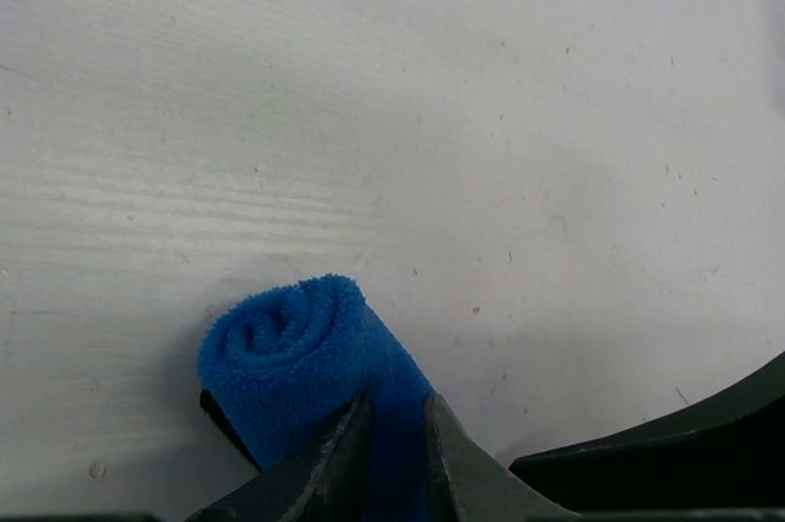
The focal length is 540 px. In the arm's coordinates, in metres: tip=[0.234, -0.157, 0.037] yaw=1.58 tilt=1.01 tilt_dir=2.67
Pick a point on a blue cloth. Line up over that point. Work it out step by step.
Blue cloth: at (301, 347)
Where the gripper would land: (396, 402)
Gap right in the picture ≈ -0.031 m
Gap up in the picture ≈ 0.016 m
Picture right, in the arm's axes = (cos(yaw), sin(yaw)) = (cos(1.58), sin(1.58)) = (-0.009, 1.000)
Picture up, in the arm's axes = (-sin(yaw), cos(yaw)) = (-1.000, -0.009)
Move = gap right × picture right + gap up × picture up = -0.031 × (-0.009, 1.000) + 0.016 × (-1.000, -0.009) = (-0.016, -0.031) m
Target = tip + move = (0.234, -0.157) + (-0.016, -0.031) = (0.218, -0.188) m
Distance to move = √((-0.016)² + (-0.031)²) = 0.035 m
Lined up before moving (within 0.02 m)? 0.035 ≥ 0.02, so no
